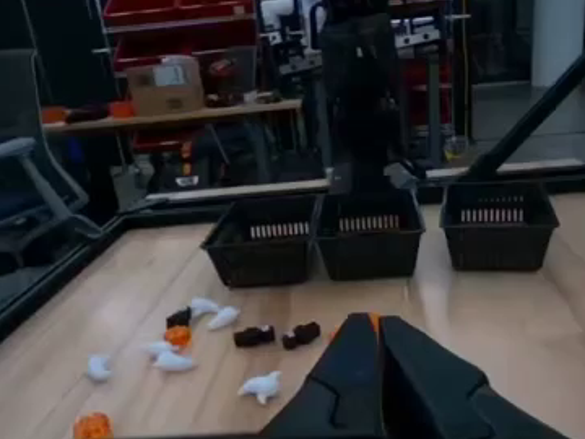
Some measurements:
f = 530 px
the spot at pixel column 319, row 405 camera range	0.066 meters
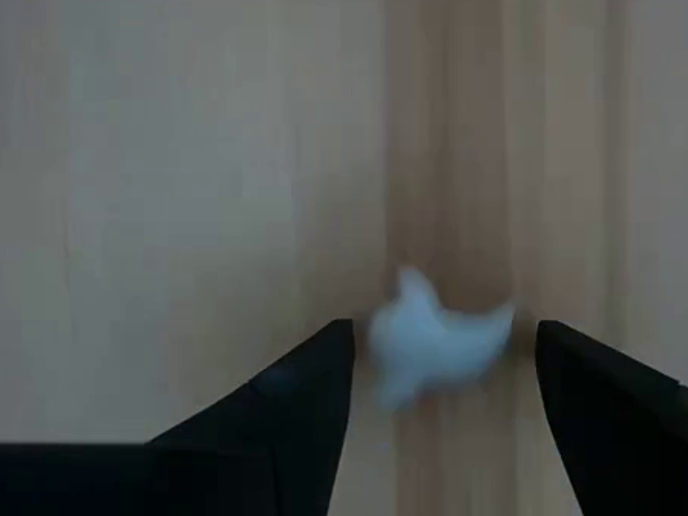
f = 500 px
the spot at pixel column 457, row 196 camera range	0.103 meters
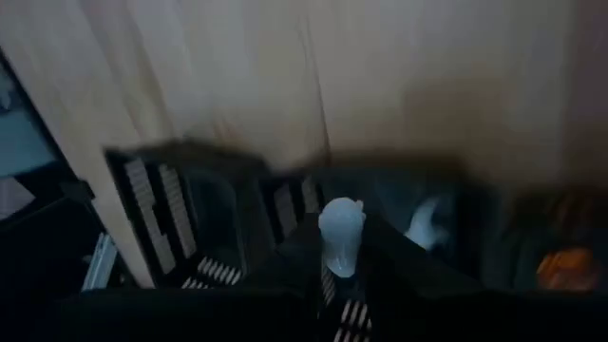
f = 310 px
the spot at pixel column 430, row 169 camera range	0.172 meters
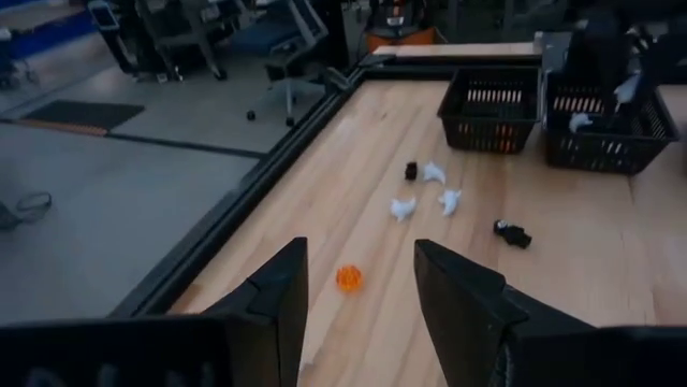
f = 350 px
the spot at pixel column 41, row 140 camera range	2.974 meters
